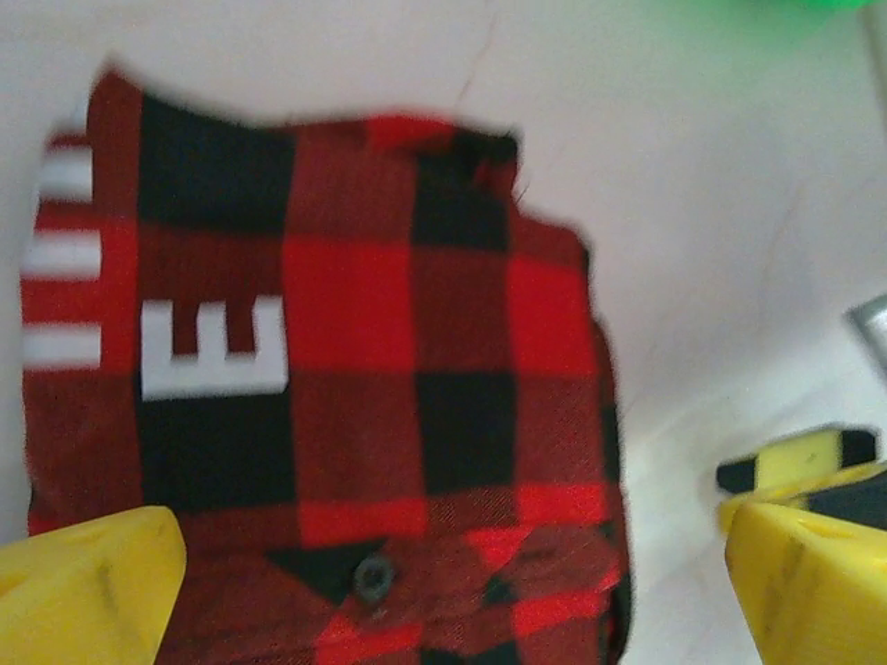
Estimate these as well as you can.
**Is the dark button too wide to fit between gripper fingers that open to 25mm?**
No.

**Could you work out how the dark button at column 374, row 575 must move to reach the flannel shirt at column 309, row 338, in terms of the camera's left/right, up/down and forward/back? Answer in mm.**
19mm left, then 68mm up, then 2mm forward.

